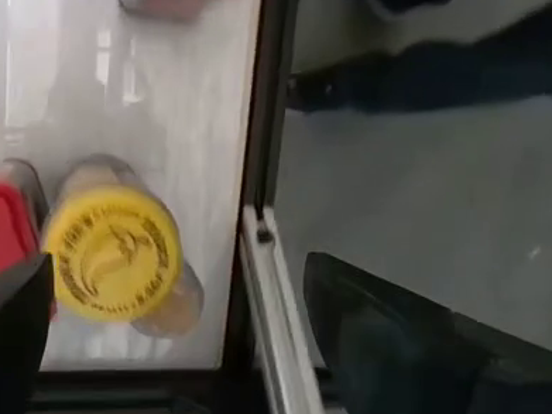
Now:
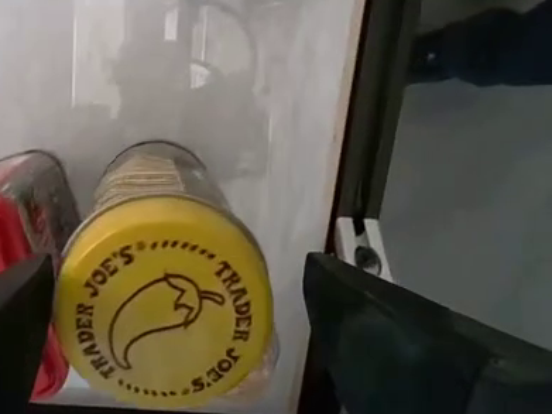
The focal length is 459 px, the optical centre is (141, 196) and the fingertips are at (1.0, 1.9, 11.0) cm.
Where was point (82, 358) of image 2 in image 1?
[67, 292]
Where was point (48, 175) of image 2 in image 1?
[27, 176]
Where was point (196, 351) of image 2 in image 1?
[137, 277]
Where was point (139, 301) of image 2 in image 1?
[98, 250]
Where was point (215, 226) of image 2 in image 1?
[139, 199]
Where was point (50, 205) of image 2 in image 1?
[31, 197]
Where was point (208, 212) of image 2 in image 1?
[135, 192]
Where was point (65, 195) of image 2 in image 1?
[38, 191]
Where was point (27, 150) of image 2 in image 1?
[5, 159]
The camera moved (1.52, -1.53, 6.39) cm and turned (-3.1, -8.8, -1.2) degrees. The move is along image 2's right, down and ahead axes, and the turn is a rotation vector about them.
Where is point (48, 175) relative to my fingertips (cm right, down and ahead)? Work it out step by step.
Match in image 1: (27, 176)
Lens distortion: small
With the camera's turn undone = (27, 176) rotated by (3.1, 8.8, 1.2) degrees = (100, 150)
Disparity in x = 100 - 48 = 52 px
Pixels from centre = 100 - 141 = -41 px
Depth = (focal length × move right - pixels from centre × move ahead) / disparity = (459 × 1.52 - (-41) × 6.39) / 52 = (697.68 - (-261.99)) / 52 = 959.67 / 52 = 18.5 cm
Right of the camera = (x - centre x) × depth / focal length = (48 - 141) × 18.5 / 459 = -3.7 cm
Down from the camera = (y - centre y) × depth / focal length = (175 - 196) × 18.5 / 459 = -0.8 cm
From the fingertips = (right, down, depth) - fingertips = (-3.7, -0.8, 18.5) - (1.0, 1.9, 11.0) = (-4.7, -2.7, 7.5) cm
Would closing now pinch that exact spot? no
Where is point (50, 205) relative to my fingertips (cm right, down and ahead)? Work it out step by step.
Match in image 1: (31, 197)
Lens distortion: small
With the camera's turn undone = (31, 197) rotated by (3.1, 8.8, 1.2) degrees = (104, 171)
Disparity in x = 104 - 50 = 54 px
Pixels from centre = 104 - 141 = -37 px
Depth = (focal length × move right - pixels from centre × move ahead) / disparity = (459 × 1.52 - (-37) × 6.39) / 54 = (697.68 - (-236.43)) / 54 = 934.11 / 54 = 17.3 cm
Right of the camera = (x - centre x) × depth / focal length = (50 - 141) × 17.3 / 459 = -3.4 cm
Down from the camera = (y - centre y) × depth / focal length = (205 - 196) × 17.3 / 459 = 0.3 cm
From the fingertips = (right, down, depth) - fingertips = (-3.4, 0.3, 17.3) - (1.0, 1.9, 11.0) = (-4.4, -1.6, 6.3) cm
Would closing now pinch that exact spot? no
